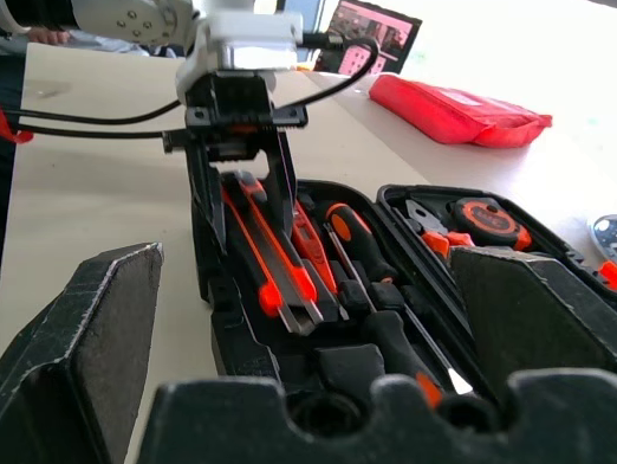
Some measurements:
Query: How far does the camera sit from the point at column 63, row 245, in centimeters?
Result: 28.2
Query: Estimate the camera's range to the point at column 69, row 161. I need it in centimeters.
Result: 36.5
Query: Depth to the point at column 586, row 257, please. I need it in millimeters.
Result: 454
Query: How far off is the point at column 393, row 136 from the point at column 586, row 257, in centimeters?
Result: 25.8
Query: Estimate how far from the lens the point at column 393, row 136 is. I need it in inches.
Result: 23.6
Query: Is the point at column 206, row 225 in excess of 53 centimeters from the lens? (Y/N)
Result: N
